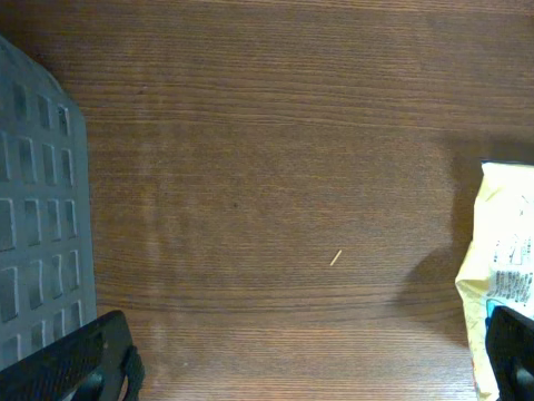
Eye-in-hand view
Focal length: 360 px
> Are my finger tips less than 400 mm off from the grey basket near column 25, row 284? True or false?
True.
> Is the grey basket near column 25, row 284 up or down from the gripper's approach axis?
Down.
